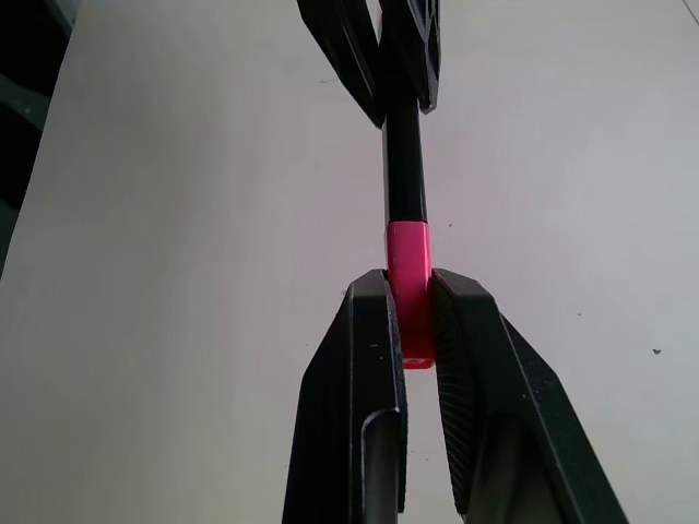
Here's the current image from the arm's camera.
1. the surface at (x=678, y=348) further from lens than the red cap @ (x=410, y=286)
yes
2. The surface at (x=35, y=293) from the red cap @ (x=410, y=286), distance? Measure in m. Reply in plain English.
roughly 0.163 metres
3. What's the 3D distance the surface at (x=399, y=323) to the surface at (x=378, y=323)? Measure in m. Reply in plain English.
The distance is about 0.023 metres.
